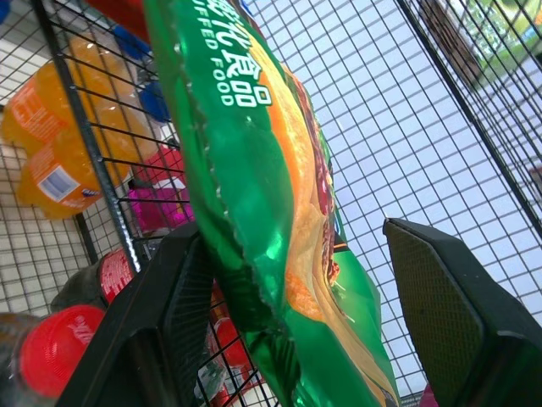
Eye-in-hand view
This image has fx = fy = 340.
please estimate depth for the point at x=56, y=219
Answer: 31.6 cm from the camera.
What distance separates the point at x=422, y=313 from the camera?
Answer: Depth: 7.9 cm.
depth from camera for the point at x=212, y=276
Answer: Depth: 8.8 cm.
